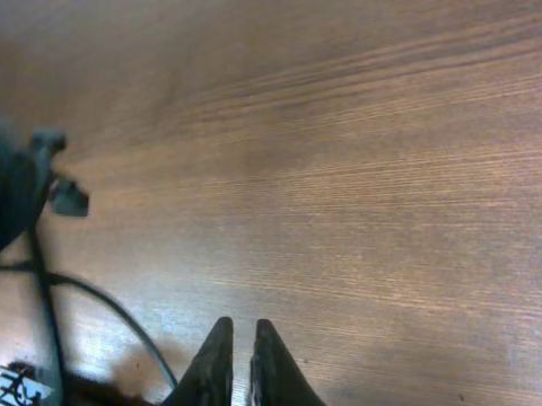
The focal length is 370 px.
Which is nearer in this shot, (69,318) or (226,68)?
(226,68)

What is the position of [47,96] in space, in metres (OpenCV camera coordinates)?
(-0.375, -0.179, 0.588)

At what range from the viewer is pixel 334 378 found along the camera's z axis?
311 millimetres

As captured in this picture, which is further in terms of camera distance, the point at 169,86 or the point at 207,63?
the point at 169,86

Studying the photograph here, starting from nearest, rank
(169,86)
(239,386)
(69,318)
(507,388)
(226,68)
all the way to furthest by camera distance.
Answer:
(507,388), (239,386), (226,68), (169,86), (69,318)

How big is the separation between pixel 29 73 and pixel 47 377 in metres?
0.515

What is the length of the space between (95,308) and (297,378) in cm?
49.2

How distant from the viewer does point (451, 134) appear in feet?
0.926

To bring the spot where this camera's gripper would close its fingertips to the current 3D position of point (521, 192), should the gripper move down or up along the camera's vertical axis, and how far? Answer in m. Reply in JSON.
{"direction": "up", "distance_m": 0.042}

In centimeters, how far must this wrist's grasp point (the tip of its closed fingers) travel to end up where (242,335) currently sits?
28.3

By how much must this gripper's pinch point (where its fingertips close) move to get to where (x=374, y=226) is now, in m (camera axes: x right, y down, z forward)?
(0.090, -0.016, 0.211)

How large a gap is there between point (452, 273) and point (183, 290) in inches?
10.45

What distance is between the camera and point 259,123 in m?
0.370

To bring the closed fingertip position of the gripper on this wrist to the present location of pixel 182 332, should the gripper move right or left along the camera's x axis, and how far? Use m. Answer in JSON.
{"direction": "left", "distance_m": 0.091}

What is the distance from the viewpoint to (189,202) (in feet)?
1.338

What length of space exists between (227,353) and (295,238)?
265mm

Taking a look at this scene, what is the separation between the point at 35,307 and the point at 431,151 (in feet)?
1.960

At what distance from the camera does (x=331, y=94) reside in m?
0.334

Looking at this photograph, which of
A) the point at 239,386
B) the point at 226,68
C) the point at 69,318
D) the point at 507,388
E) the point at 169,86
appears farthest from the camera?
the point at 69,318

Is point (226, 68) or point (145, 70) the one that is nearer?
point (226, 68)

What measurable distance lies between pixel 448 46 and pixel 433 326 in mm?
212

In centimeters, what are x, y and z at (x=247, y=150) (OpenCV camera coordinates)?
(-2.4, -5.3, 37.3)

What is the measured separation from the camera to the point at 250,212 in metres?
0.367

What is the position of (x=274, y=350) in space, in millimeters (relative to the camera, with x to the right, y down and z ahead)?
(1, 30, 74)

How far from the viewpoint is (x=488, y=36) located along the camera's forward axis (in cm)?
27.6

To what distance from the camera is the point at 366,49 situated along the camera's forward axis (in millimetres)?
321

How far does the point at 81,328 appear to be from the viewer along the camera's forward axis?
1.606 feet
